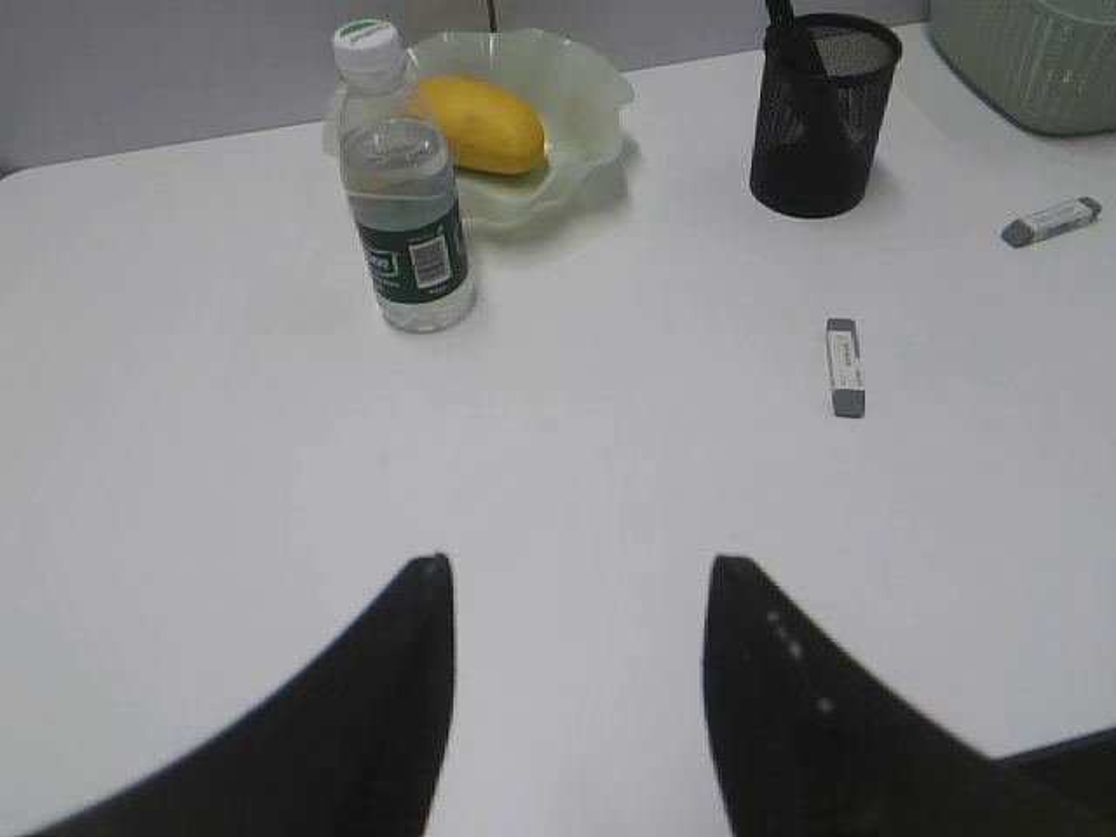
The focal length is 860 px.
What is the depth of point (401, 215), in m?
0.438
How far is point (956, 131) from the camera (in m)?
0.630
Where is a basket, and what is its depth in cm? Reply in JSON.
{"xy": [1036, 56], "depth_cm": 58.0}
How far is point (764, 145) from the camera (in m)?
0.560
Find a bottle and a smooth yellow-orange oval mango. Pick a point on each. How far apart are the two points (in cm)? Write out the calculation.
Bottle: pixel (396, 164), depth ~ 42.4 cm
Smooth yellow-orange oval mango: pixel (494, 131), depth ~ 58.2 cm
Offset across the image ~ 7.3 cm
Depth offset = 58.2 - 42.4 = 15.8 cm
Straight-line distance = sqrt(offset across the image**2 + depth offset**2) = sqrt(7.3**2 + 15.8**2) = 17.4 cm
